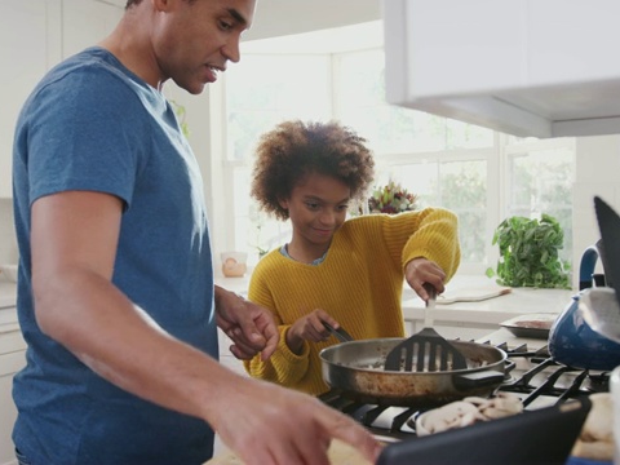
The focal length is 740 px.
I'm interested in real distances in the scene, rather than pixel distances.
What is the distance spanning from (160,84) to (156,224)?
0.33m

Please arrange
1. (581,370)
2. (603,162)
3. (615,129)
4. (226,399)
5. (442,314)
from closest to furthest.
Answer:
(226,399)
(615,129)
(581,370)
(442,314)
(603,162)

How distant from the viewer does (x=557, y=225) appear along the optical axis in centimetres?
345

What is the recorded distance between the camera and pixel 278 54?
4680 millimetres

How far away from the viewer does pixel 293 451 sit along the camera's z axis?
642 mm

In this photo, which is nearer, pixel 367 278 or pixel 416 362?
pixel 416 362

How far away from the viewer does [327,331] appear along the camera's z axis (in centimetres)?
153

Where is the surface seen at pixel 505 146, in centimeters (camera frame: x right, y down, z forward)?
(107, -47, 406)

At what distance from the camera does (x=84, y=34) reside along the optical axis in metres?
3.98

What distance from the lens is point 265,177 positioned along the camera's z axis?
2090mm

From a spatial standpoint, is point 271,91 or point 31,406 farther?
point 271,91

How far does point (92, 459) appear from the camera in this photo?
1162 millimetres

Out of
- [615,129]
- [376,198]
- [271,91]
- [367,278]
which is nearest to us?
[615,129]

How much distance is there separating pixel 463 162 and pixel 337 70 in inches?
41.3

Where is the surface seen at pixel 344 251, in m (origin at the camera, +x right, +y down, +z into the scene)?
(0.09, 0.05, 1.99)

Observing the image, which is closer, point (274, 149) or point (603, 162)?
point (274, 149)

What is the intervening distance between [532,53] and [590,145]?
2806mm

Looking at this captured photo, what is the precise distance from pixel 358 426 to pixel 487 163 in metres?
3.64

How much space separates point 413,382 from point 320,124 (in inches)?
48.7

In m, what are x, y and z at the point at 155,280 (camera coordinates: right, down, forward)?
(-0.25, 0.08, 1.19)

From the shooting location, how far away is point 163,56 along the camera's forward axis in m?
1.28

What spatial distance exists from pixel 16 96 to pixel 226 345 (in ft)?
5.22

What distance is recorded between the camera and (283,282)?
6.35 ft
